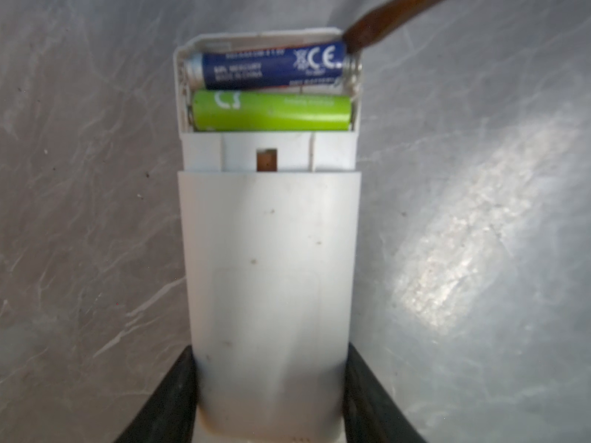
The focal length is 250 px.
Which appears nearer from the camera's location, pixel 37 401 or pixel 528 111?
pixel 528 111

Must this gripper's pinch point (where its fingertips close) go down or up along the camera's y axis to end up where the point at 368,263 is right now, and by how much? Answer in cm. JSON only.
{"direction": "up", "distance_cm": 3.6}

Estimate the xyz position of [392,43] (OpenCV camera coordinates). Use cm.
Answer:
(2.7, -4.8, 7.4)

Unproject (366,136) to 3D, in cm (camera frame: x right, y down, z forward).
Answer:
(2.2, -2.5, 8.0)

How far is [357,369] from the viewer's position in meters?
0.084

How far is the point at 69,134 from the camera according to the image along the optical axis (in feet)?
0.321

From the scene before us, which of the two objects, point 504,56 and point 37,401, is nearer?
point 504,56

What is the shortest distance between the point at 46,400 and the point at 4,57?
18.8cm

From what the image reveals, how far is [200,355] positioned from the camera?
8.2cm

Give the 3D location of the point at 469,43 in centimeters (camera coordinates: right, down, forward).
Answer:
(4.6, -4.5, 7.1)

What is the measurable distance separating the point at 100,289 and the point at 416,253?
142 mm

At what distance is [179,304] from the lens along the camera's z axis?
109 millimetres

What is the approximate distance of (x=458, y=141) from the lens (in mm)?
77

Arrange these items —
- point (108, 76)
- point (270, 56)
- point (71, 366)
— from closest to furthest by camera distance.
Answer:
point (270, 56) < point (108, 76) < point (71, 366)

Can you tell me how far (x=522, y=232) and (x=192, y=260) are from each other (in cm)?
9.9

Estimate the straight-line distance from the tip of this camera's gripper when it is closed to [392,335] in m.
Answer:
0.047

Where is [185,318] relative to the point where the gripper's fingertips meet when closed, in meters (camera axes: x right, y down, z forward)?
(-0.040, -0.008, 0.016)

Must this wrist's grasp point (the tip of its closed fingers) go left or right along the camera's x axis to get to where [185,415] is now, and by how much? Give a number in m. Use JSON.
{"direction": "left", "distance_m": 0.023}

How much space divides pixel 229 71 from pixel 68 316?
150mm

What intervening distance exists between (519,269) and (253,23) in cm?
10.9

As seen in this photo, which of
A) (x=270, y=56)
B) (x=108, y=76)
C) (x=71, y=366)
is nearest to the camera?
(x=270, y=56)

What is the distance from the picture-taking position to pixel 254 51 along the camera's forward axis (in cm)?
6.6

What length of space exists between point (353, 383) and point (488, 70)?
9.4 cm

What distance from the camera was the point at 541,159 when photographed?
7.5 centimetres

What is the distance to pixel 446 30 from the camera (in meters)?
0.071

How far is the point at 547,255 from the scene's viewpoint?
81 mm

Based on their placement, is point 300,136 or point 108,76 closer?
point 300,136
